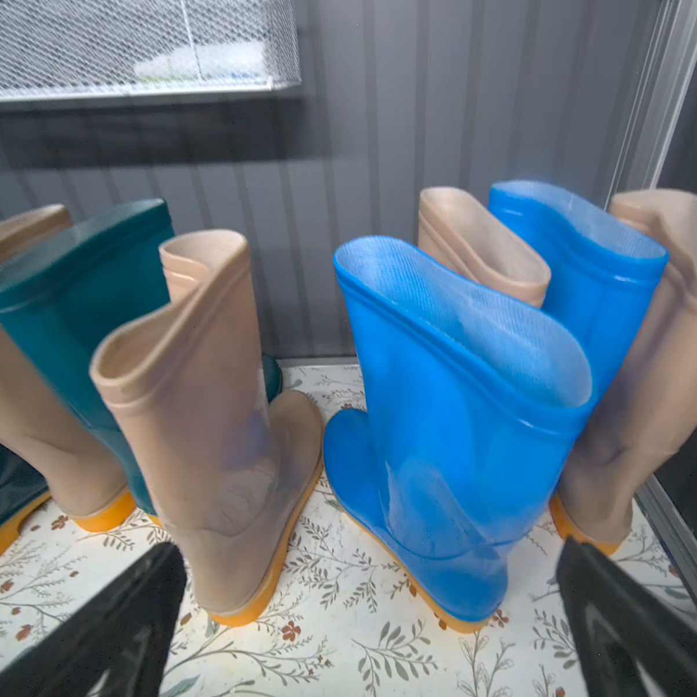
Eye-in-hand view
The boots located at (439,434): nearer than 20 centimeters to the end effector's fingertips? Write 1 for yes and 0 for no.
1
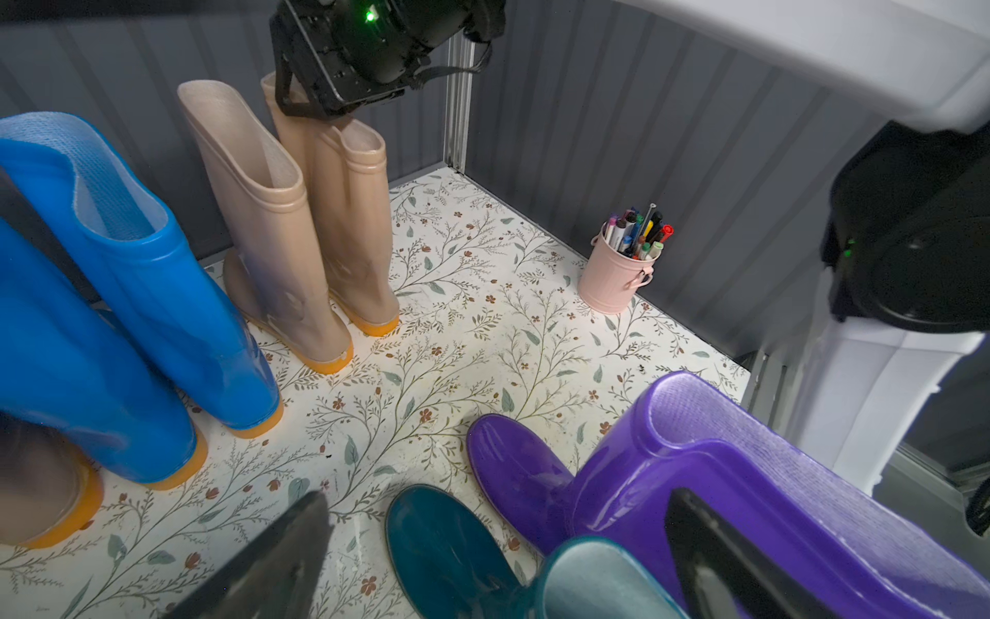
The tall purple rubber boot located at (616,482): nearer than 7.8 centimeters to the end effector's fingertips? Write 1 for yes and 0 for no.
0
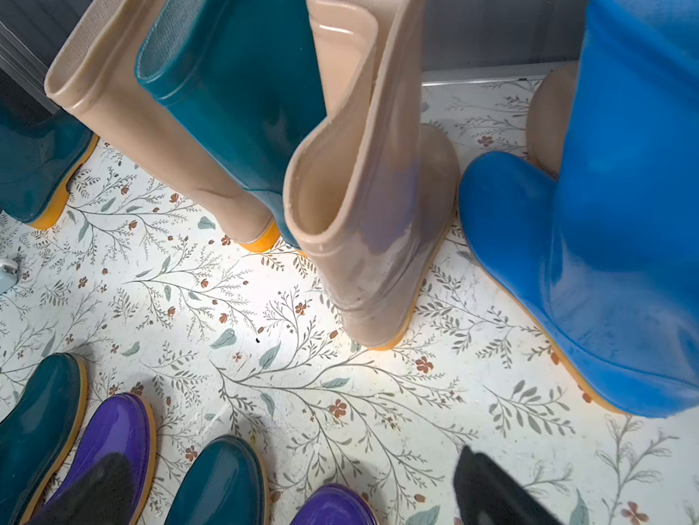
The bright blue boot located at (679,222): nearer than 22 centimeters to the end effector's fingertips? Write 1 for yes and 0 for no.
1
